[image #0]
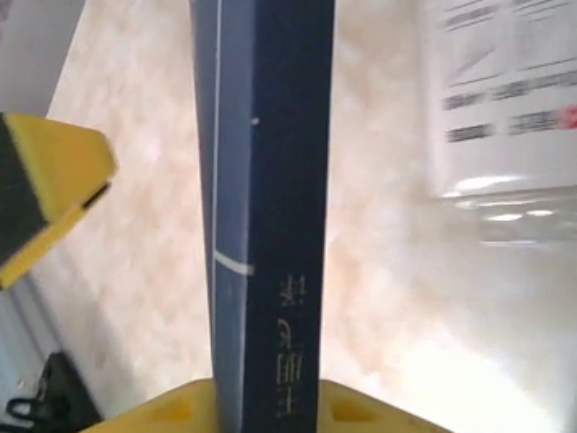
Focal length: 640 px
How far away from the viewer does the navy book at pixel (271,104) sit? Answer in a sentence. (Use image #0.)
The camera is separated from the navy book at pixel (271,104) by 56 mm.
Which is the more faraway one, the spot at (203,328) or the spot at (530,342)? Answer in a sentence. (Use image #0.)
Between the spot at (530,342) and the spot at (203,328), the one that lies farther from the camera is the spot at (203,328).
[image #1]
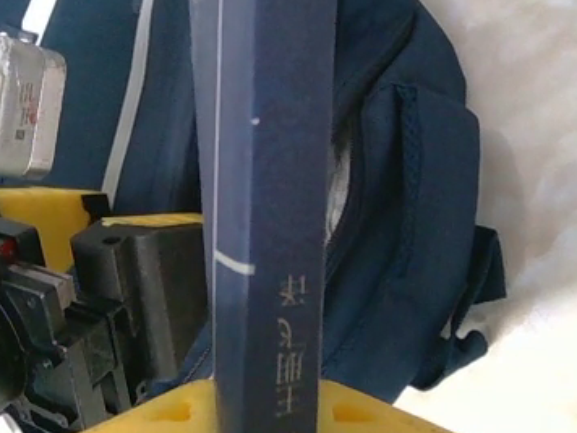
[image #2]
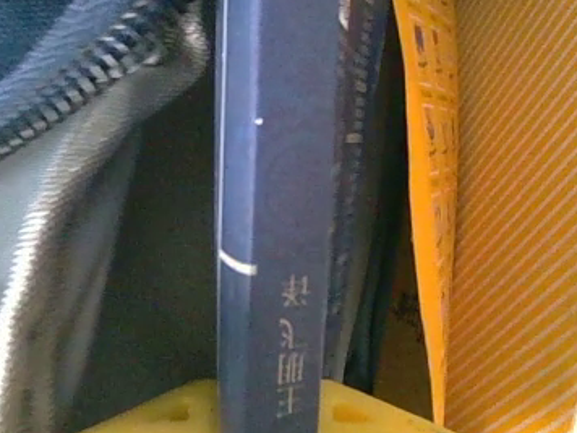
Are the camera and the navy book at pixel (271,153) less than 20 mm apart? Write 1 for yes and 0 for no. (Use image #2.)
0
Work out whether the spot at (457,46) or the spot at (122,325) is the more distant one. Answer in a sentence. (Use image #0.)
Of the spot at (457,46) and the spot at (122,325), the more distant from the viewpoint is the spot at (122,325).
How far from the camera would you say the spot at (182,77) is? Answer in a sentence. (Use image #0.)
The spot at (182,77) appears at a camera distance of 411 mm.
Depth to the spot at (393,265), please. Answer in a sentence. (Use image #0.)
Seen from the camera, the spot at (393,265) lies at a depth of 289 mm.
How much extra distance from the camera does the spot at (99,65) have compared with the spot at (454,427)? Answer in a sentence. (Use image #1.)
The depth offset of the spot at (99,65) relative to the spot at (454,427) is 59 mm.
